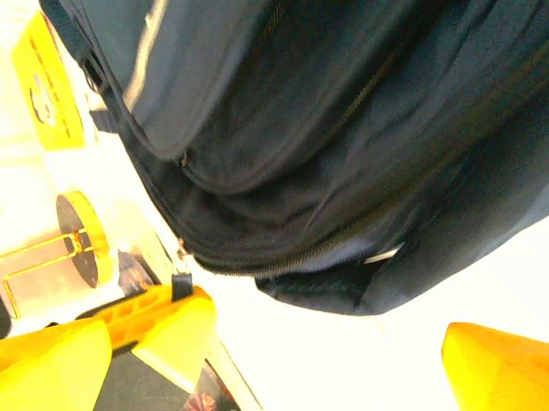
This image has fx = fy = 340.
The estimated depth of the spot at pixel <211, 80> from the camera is 134 millimeters.
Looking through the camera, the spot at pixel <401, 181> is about 104 millimeters away.
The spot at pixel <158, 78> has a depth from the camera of 164 millimeters.
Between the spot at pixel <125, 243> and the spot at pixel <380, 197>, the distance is 387 millimeters.
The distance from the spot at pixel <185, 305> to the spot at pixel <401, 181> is 111 millimeters.
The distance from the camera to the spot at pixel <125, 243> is 423 millimeters.
